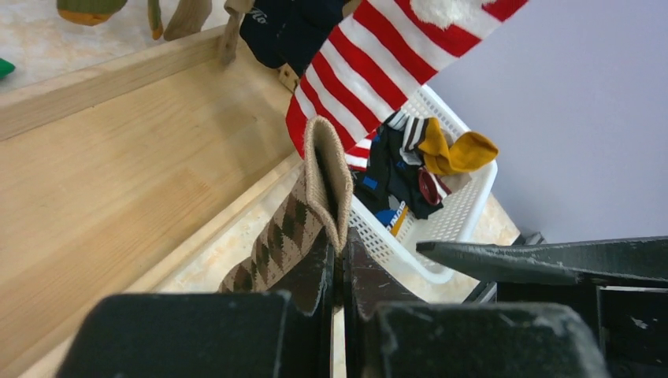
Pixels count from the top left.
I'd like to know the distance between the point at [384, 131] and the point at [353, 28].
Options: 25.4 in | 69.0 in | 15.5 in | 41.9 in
15.5 in
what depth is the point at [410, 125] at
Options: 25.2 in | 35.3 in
25.2 in
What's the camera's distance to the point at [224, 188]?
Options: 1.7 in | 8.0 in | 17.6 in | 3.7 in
17.6 in
